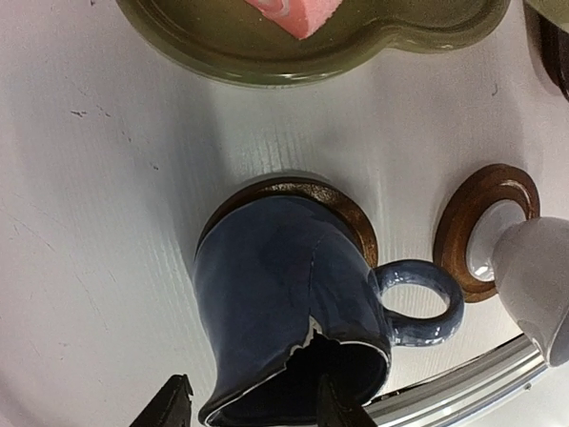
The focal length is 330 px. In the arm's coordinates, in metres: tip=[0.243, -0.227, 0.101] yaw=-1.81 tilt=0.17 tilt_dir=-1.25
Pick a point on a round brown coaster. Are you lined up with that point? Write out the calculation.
Round brown coaster: at (499, 181)
Going straight down, the gripper lands at: (254, 384)
Gap right in the image: about 0.182 m
Gap up in the image: about 0.047 m
Image right, in the arm's axes = (cos(yaw), sin(yaw)) = (cos(-1.81), sin(-1.81)) = (-0.237, -0.972)
Image up, in the arm's axes = (-sin(yaw), cos(yaw)) = (0.972, -0.237)
Move = gap right * image right + gap up * image up = 0.182 * (-0.237, -0.972) + 0.047 * (0.972, -0.237) = (0.003, -0.188) m
Target = tip + move = (0.243, -0.227) + (0.003, -0.188) = (0.246, -0.415) m
Distance to move = sqrt(0.003^2 + (-0.188)^2) = 0.188 m
Lined up (within 0.02 m)? 0.188 >= 0.02, so no
